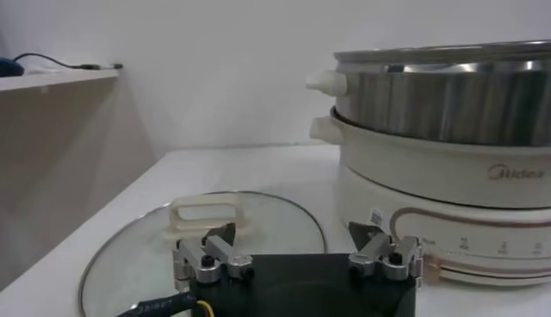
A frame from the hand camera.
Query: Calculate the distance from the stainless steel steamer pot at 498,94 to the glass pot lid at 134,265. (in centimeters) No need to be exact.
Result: about 39cm
